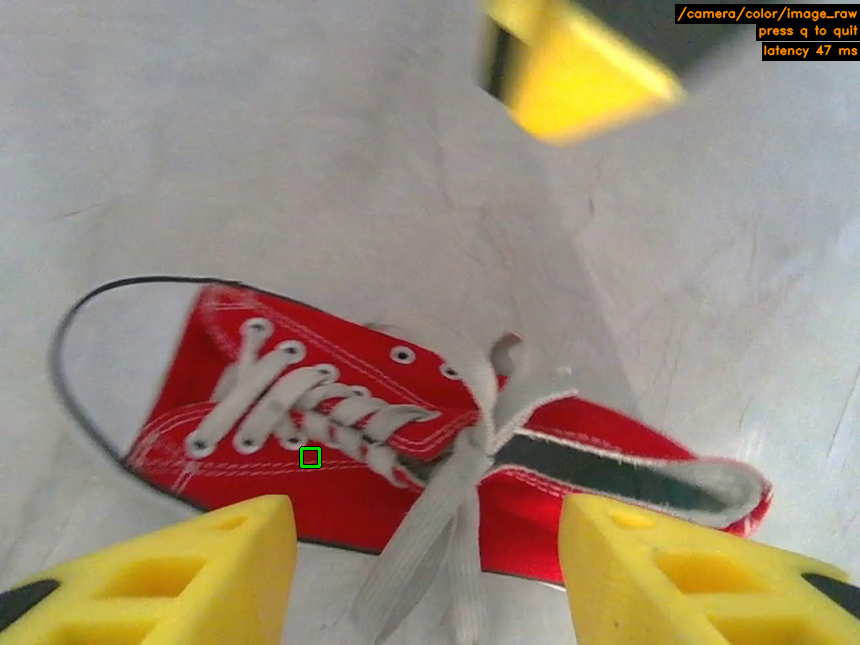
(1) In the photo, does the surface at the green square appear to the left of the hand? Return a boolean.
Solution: True
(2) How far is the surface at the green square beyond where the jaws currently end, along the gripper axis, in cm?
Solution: 7.9cm
